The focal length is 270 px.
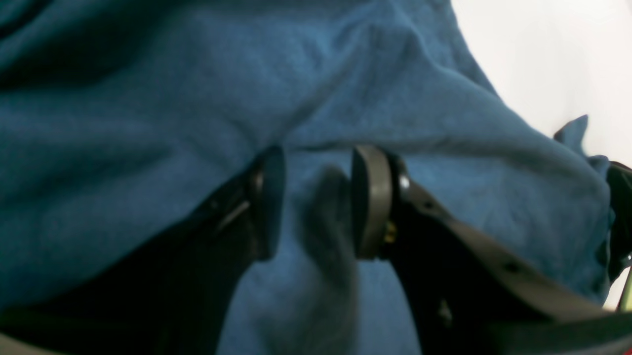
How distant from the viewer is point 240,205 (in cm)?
8.5

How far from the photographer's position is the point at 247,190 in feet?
0.296

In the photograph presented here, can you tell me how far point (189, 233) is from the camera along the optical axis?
6.9cm

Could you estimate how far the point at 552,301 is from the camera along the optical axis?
0.157 ft

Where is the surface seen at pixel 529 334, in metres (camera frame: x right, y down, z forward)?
(0.033, 0.025, 0.043)

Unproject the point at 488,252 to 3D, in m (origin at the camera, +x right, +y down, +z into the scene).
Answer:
(0.039, 0.017, 0.062)

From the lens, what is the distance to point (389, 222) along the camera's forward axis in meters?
0.094

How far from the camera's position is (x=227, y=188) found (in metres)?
0.090

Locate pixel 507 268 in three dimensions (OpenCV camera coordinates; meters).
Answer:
(0.040, 0.019, 0.057)

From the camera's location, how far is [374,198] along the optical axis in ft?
0.292

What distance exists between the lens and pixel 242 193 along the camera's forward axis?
8.8 centimetres

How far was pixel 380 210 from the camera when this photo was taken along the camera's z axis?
90 mm
